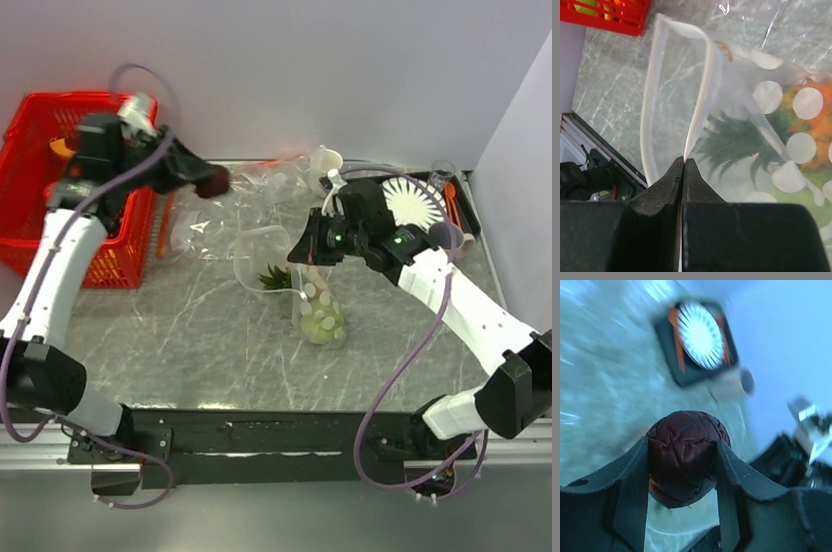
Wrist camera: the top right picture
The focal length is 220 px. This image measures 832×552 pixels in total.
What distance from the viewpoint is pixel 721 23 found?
0.376 meters

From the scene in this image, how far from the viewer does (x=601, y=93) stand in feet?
1.944

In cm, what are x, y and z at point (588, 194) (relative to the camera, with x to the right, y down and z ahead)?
(-24.8, 13.4, 50.8)

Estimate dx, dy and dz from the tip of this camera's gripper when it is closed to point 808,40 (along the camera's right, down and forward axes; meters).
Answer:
(0.161, -0.149, 0.154)

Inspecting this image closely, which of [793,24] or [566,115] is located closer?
[793,24]

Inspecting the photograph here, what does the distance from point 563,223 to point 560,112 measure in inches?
31.50

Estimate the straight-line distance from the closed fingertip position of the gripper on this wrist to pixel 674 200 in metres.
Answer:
0.069

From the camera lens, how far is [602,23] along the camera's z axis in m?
0.396

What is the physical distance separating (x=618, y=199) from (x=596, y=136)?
0.189m

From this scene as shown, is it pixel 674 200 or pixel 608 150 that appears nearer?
pixel 674 200

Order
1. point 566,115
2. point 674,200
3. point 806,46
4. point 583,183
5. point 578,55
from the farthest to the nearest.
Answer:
1. point 566,115
2. point 578,55
3. point 583,183
4. point 806,46
5. point 674,200

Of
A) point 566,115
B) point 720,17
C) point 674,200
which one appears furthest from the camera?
point 566,115

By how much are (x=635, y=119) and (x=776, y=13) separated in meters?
0.357

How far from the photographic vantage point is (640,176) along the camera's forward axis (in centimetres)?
52.8

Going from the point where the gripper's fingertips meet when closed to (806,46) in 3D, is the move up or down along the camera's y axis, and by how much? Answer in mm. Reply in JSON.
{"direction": "up", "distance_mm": 142}

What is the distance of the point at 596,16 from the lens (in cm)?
38.0

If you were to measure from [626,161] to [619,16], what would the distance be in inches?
12.69

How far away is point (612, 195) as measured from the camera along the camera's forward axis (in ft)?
1.892

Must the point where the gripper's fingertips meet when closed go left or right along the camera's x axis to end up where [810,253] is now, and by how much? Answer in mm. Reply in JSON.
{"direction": "right", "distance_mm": 23}

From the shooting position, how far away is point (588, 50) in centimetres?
61.2

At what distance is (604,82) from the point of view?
0.580 metres

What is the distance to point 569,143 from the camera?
70.4 centimetres

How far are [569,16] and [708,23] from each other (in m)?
0.228

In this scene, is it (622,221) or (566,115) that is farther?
(566,115)

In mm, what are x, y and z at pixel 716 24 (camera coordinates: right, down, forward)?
(35, -193, 381)

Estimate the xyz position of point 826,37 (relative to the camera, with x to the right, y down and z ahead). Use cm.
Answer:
(17.2, -12.9, 29.2)

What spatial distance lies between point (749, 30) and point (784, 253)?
1.230 feet
